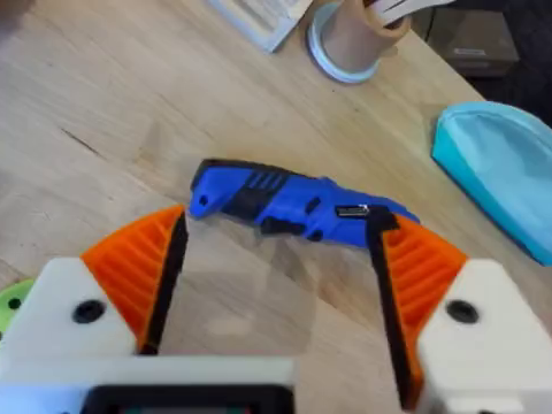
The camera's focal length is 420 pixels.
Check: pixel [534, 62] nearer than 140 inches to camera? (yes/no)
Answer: Yes
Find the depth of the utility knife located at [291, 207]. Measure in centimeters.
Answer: 29.5 centimeters
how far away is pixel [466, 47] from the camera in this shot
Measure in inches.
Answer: 67.8 inches
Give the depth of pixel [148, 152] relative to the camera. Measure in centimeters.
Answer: 30.9 centimeters
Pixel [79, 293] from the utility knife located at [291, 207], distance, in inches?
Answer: 7.5 inches
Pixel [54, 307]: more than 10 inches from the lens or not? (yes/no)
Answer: No
